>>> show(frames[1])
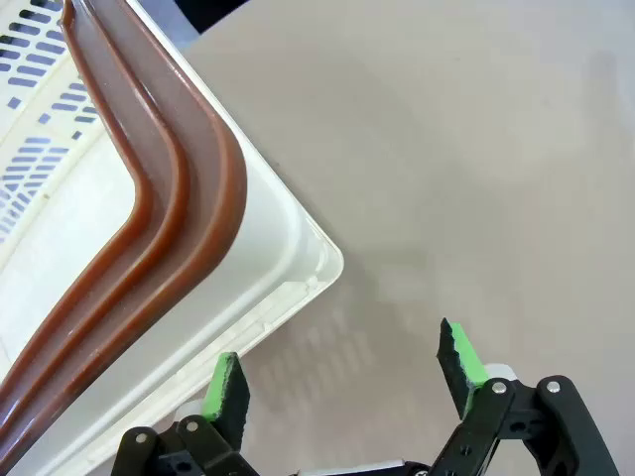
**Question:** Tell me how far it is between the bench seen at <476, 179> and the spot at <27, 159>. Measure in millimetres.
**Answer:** 370mm

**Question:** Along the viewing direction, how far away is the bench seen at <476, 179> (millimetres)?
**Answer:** 241mm

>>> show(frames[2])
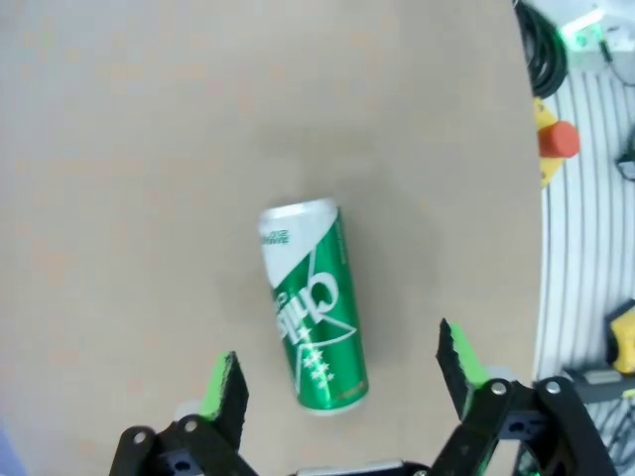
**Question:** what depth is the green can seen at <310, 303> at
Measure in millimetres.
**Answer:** 204mm

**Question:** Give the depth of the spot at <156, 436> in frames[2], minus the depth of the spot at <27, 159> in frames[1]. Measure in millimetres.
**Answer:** -147mm

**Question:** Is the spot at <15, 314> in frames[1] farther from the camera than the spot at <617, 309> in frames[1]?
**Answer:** yes

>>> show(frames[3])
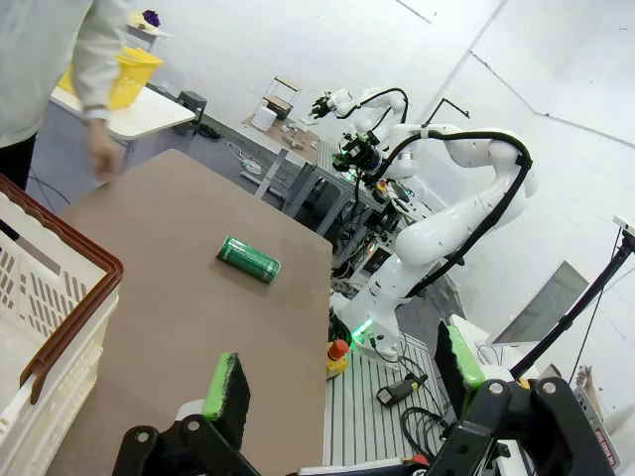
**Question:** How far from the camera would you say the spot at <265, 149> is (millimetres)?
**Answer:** 4098mm

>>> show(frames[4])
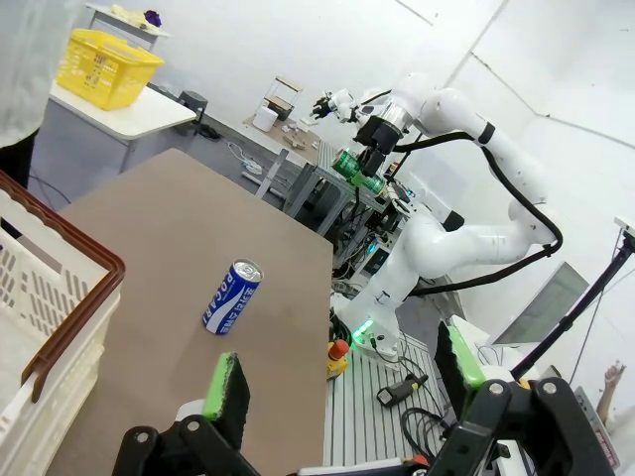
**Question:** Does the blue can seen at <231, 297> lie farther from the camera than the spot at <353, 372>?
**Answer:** no

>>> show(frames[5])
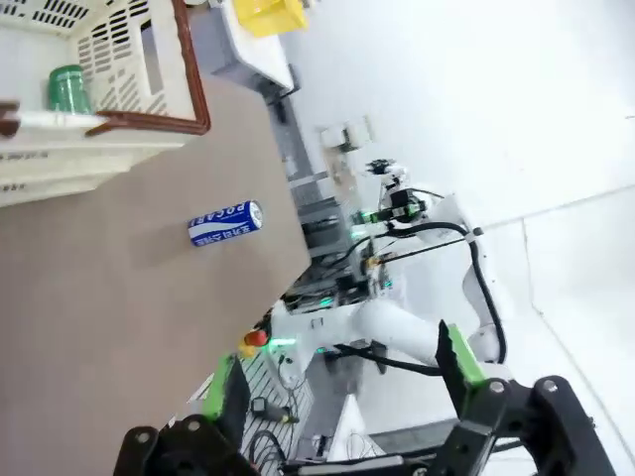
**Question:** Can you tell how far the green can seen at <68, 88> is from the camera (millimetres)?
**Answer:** 335mm

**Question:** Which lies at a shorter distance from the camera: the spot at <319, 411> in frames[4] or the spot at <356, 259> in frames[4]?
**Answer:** the spot at <319, 411> in frames[4]

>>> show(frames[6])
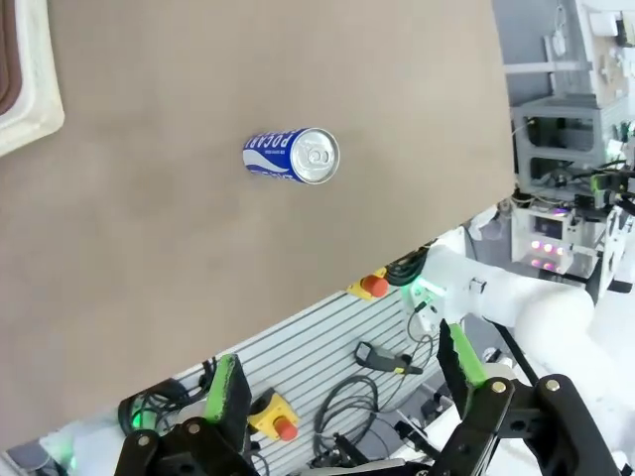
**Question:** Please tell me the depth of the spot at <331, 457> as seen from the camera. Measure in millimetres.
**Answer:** 796mm

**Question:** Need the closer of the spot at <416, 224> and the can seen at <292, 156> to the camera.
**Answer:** the can seen at <292, 156>

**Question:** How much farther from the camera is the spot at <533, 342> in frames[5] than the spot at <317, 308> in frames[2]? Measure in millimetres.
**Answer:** 2683mm

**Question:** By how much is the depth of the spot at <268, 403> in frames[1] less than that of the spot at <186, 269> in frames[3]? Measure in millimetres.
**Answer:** 408mm

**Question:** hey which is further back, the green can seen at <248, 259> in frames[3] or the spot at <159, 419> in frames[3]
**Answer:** the green can seen at <248, 259> in frames[3]

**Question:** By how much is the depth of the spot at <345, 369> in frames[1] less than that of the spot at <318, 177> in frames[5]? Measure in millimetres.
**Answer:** 2383mm

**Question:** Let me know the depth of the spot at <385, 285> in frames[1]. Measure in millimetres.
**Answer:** 242mm

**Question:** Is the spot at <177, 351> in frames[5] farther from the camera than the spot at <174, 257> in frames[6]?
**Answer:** yes

